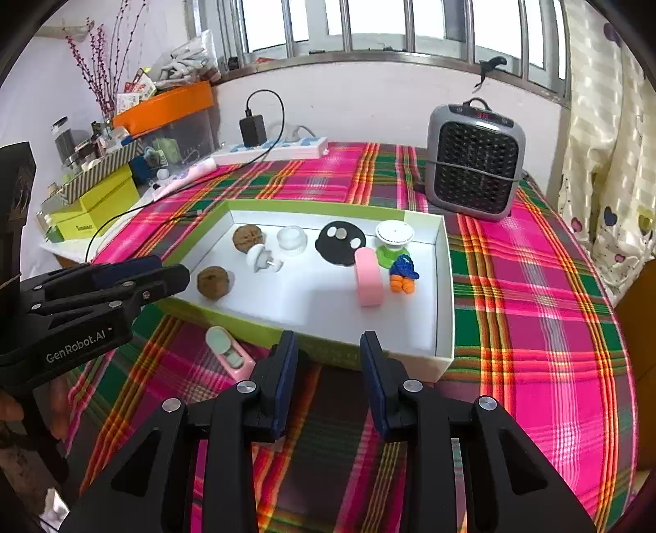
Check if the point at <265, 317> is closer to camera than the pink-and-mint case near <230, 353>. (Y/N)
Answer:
N
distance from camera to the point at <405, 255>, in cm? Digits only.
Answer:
19
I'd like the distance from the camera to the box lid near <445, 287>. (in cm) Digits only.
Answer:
17
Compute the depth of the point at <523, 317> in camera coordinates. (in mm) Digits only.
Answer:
166
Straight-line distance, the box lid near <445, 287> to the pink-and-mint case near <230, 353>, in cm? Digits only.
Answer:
16
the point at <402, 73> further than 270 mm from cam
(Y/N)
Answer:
Y
